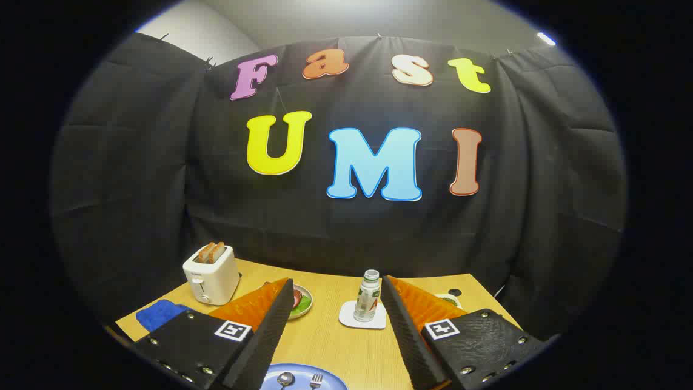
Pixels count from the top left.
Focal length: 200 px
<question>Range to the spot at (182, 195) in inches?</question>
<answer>30.1 inches</answer>
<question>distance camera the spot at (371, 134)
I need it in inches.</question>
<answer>27.1 inches</answer>
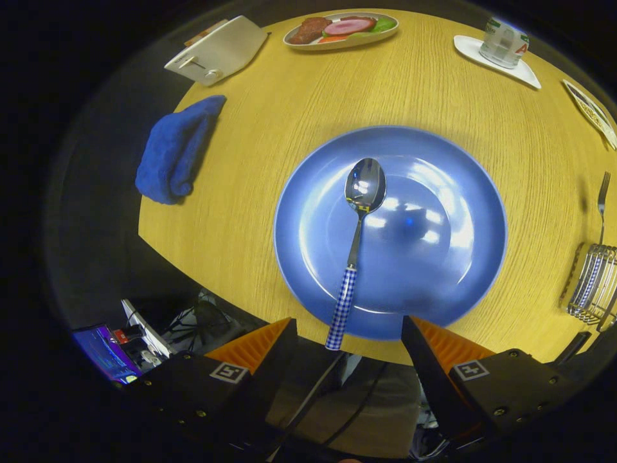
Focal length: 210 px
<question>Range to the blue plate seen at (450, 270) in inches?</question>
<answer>5.9 inches</answer>
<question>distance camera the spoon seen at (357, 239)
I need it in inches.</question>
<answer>7.1 inches</answer>
